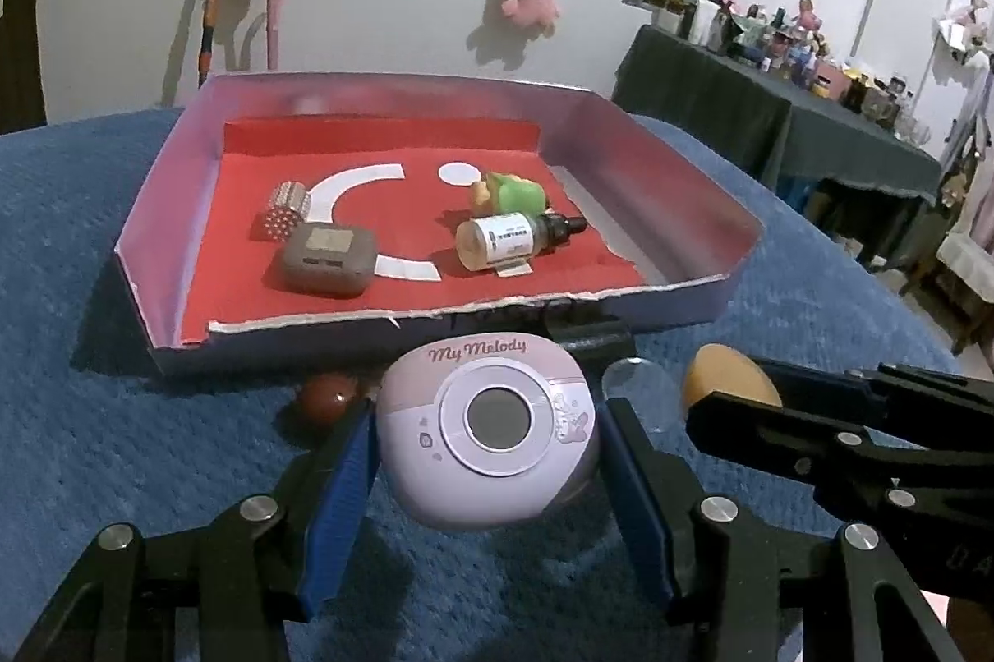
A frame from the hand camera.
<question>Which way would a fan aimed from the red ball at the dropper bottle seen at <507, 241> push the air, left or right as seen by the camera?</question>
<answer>Right.</answer>
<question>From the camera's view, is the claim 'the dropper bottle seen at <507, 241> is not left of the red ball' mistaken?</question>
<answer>No.</answer>
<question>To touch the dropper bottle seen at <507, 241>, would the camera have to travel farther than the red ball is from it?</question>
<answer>Yes.</answer>
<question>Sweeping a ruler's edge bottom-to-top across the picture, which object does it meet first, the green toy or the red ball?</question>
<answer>The red ball.</answer>
